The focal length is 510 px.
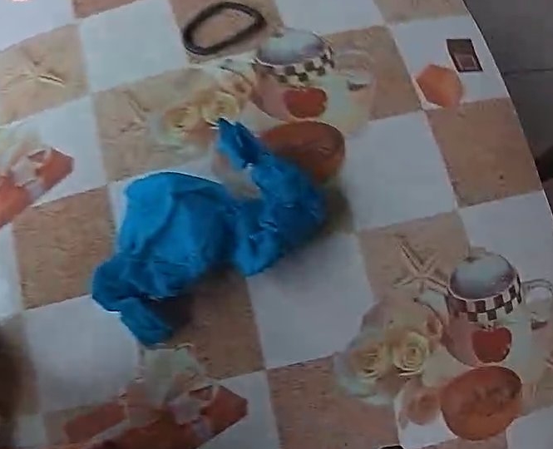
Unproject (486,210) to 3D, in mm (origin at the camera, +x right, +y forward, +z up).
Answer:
(126, 290, 12)

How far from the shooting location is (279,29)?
314 millimetres

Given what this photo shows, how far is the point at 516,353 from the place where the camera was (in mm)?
271

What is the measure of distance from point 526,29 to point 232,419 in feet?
3.506

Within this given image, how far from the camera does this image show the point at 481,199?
0.291m

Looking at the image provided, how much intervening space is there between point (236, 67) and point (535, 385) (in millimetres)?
259

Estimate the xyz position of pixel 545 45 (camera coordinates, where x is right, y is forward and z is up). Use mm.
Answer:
(605, 966, 400)

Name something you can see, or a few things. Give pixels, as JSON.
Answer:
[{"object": "black hair tie", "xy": [224, 27]}]

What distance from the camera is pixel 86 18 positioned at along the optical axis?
12.49 inches

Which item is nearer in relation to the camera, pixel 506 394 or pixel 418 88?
pixel 506 394

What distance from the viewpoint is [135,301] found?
0.799 feet

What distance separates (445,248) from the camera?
28.4 cm

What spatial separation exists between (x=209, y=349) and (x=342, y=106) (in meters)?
0.162

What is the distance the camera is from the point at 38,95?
304 mm

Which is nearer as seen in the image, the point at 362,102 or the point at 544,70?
the point at 362,102

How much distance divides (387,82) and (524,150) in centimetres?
9.6

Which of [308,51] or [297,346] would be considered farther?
[308,51]

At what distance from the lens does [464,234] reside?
286mm
